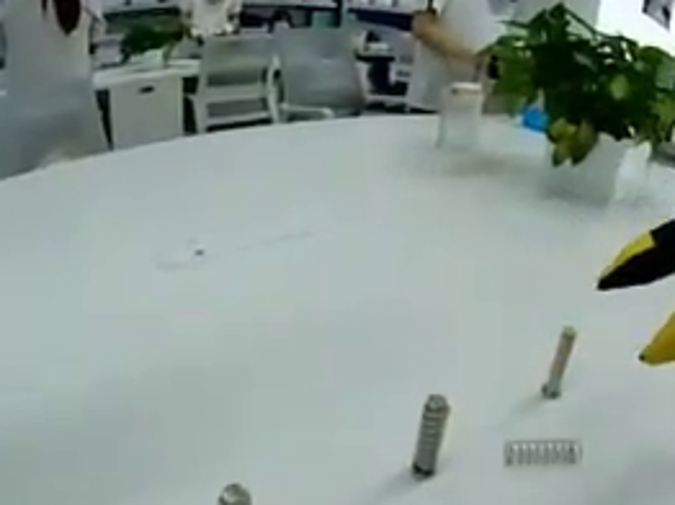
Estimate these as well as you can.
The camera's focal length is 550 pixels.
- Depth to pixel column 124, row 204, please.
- That's 30.1 inches.
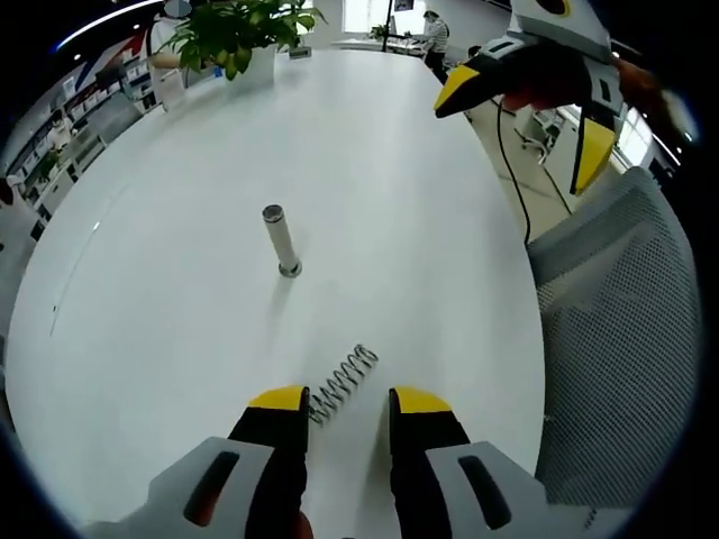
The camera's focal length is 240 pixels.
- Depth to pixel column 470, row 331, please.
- That's 6.0 inches.
